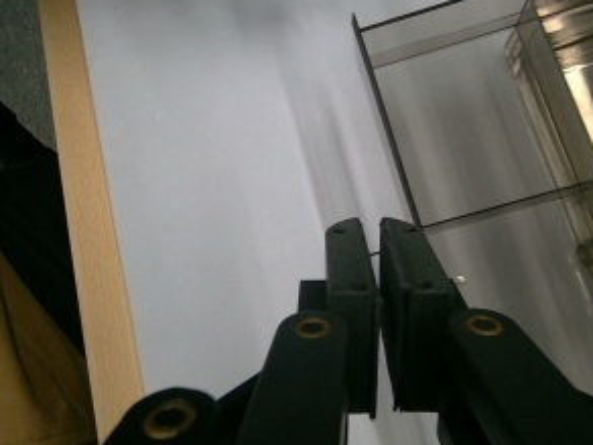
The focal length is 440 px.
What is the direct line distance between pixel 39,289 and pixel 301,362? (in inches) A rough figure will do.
Approx. 11 in

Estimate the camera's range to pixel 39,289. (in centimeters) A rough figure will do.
Approx. 29 cm

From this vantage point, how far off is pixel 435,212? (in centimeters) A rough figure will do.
Approx. 20 cm

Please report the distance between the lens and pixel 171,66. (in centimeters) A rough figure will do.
Approx. 23 cm

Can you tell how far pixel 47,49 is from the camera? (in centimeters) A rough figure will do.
Approx. 26 cm

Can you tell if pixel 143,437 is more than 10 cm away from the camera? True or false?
False

